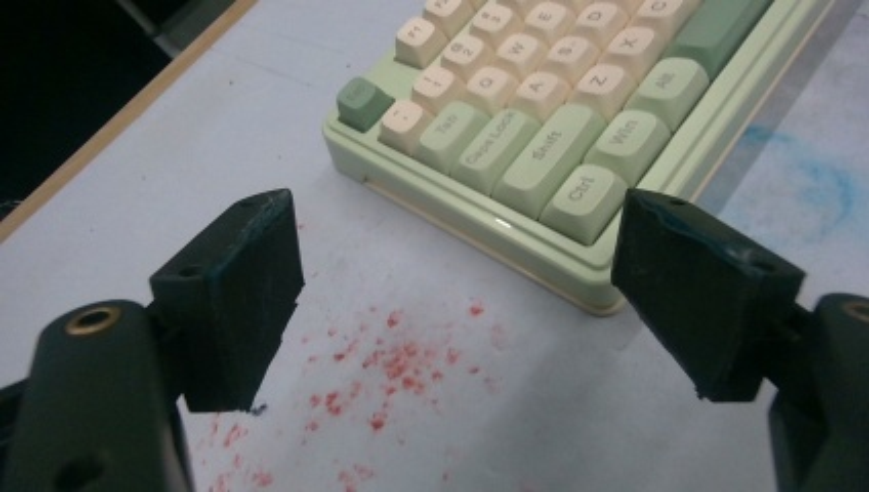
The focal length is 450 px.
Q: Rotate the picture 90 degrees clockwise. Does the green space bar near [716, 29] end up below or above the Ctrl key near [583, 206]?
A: below
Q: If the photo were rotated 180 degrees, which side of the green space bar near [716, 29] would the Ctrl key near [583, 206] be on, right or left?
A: right
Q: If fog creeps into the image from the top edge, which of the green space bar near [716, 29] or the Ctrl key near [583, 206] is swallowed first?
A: the green space bar
